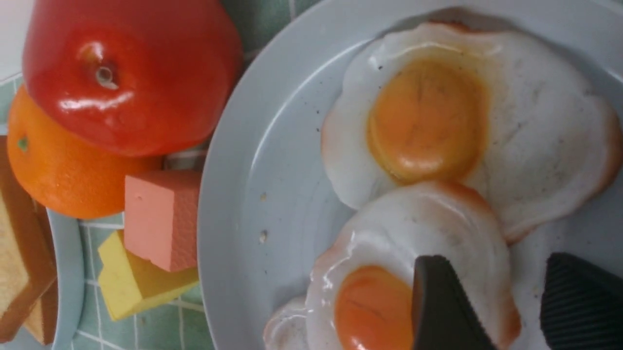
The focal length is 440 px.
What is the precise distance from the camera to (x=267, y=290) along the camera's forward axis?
188 millimetres

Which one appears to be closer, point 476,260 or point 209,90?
point 476,260

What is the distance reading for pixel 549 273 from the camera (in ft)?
0.338

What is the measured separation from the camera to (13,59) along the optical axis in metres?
0.320

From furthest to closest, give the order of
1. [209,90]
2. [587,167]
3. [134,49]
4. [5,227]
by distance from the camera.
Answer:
[5,227], [209,90], [134,49], [587,167]

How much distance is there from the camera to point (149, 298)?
0.662ft

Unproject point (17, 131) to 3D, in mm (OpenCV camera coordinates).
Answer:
(-134, -23, 196)

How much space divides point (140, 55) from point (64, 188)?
93mm

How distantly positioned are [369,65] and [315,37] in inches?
0.87

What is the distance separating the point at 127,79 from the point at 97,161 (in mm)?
69

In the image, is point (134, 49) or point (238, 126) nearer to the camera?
point (134, 49)

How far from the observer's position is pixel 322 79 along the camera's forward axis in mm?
157

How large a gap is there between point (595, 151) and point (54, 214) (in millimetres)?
295

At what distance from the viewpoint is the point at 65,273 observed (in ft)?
0.945

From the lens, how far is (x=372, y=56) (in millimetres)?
142

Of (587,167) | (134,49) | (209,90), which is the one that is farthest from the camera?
(209,90)

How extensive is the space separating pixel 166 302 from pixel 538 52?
0.218 metres

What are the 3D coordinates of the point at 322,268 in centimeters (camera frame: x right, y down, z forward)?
(0.1, 2.9, 15.1)

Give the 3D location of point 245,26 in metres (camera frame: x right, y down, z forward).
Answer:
(-0.031, -0.064, 0.180)

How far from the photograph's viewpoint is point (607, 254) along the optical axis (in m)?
0.116

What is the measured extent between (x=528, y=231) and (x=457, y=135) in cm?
3.4

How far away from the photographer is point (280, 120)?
6.72 inches
